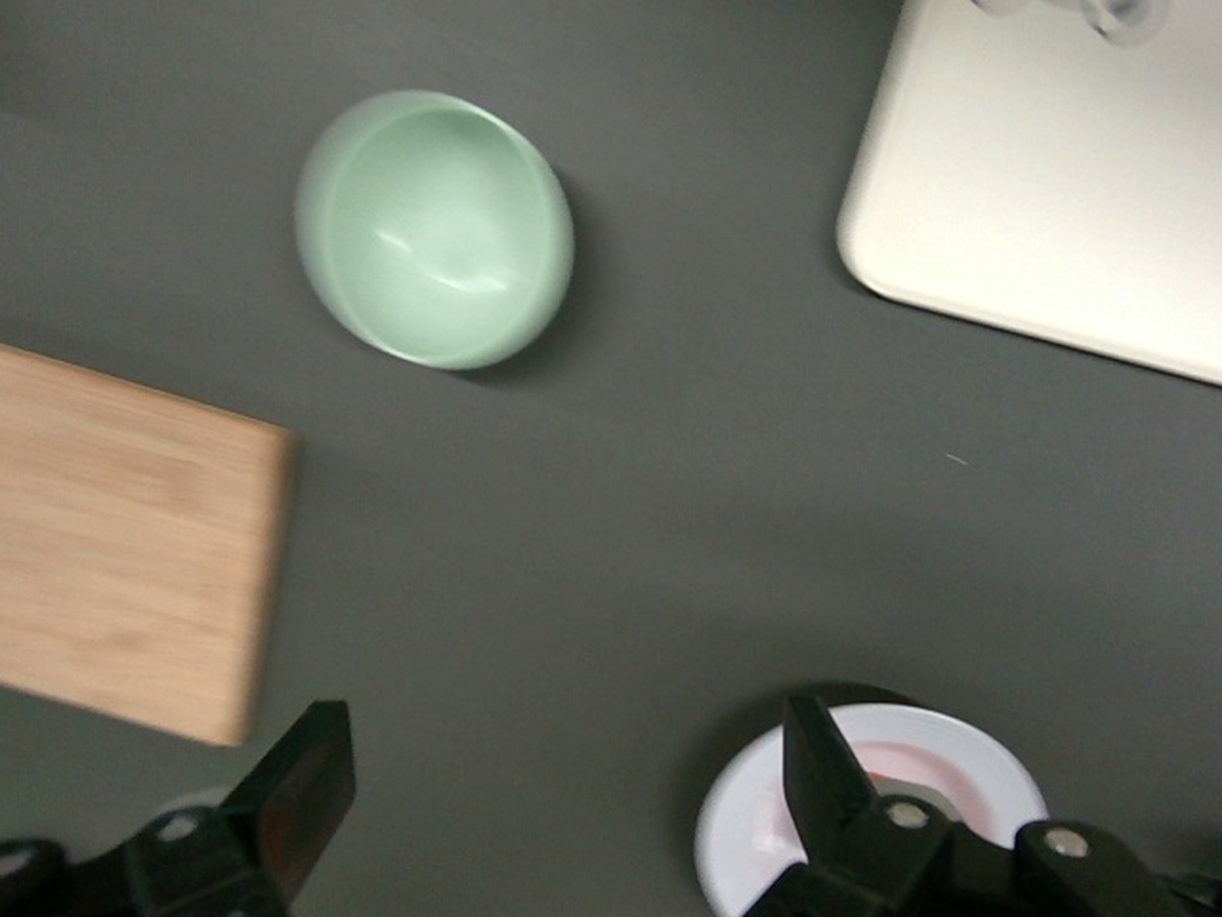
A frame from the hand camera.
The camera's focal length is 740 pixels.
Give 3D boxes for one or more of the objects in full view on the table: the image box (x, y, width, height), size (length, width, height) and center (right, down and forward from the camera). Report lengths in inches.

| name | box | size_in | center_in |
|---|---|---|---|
| light green bowl | [296, 92, 277, 277] | [6.7, 5.3, 2.3] | [-4.0, -5.1, 16.2] |

